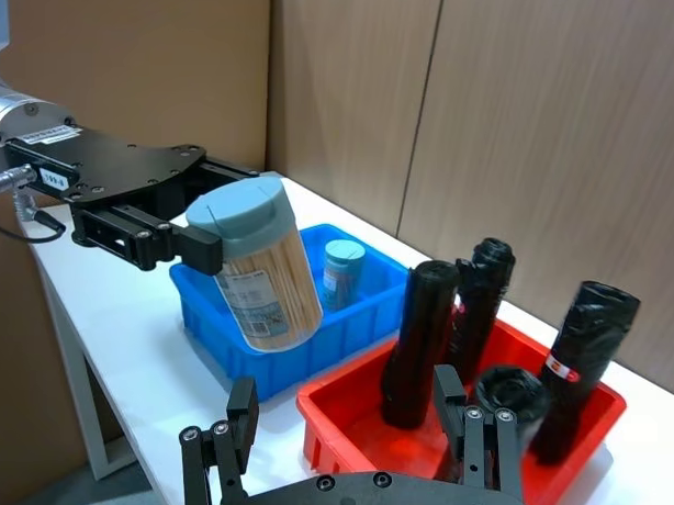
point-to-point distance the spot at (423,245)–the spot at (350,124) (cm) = 25
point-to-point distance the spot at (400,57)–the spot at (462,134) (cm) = 16
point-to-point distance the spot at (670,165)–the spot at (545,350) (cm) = 24
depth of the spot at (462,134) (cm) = 62
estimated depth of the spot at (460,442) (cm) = 14
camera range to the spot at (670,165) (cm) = 45
